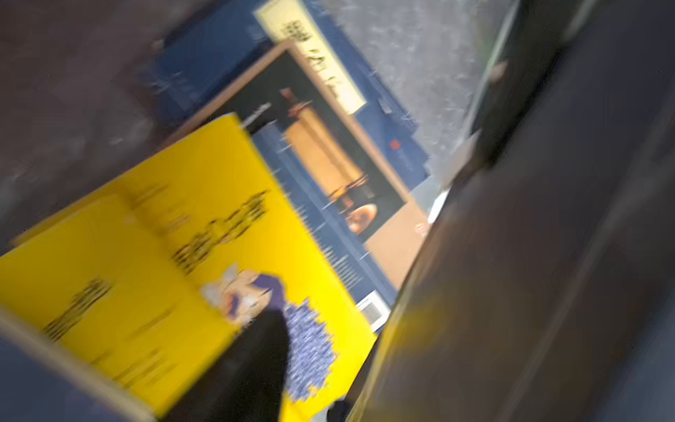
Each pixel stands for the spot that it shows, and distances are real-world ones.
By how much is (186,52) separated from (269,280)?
0.576ft

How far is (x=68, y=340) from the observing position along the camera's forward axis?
235 millimetres

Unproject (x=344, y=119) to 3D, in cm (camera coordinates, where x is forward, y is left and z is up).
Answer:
(32.0, -0.9, 7.4)

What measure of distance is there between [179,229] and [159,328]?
0.196ft

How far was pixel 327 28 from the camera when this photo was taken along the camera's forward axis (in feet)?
1.15

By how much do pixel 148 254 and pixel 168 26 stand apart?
17.9 centimetres

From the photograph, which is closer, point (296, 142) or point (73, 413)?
point (73, 413)

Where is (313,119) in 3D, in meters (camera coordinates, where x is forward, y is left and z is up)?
(0.310, 0.017, 0.071)

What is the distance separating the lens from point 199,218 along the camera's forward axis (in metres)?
0.26

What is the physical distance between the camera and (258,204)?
0.28 metres

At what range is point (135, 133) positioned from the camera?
317mm

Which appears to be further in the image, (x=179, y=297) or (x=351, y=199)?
(x=351, y=199)

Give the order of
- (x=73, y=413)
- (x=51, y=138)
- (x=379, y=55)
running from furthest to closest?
(x=379, y=55)
(x=51, y=138)
(x=73, y=413)

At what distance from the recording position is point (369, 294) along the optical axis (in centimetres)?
30.1

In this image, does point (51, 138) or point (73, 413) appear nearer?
point (73, 413)

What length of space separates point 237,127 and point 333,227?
0.10 meters

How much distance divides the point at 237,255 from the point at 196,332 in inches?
2.11

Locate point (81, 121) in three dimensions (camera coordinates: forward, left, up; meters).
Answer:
(0.304, 0.182, 0.060)

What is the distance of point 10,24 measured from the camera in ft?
0.96

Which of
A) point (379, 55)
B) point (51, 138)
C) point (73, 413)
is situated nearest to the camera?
point (73, 413)

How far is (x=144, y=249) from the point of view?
25.3cm

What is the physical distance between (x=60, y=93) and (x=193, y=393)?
0.994ft

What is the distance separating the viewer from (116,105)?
31.6cm
